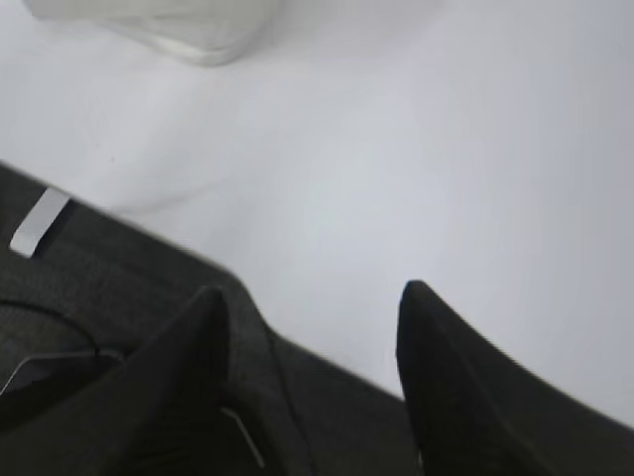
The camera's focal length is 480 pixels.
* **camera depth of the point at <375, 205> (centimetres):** 35.1
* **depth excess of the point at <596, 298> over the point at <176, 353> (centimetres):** 23.0
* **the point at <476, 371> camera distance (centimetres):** 7.9
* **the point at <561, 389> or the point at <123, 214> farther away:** point at <123, 214>
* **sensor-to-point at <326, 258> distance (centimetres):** 33.3
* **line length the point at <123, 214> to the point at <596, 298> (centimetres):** 32.7
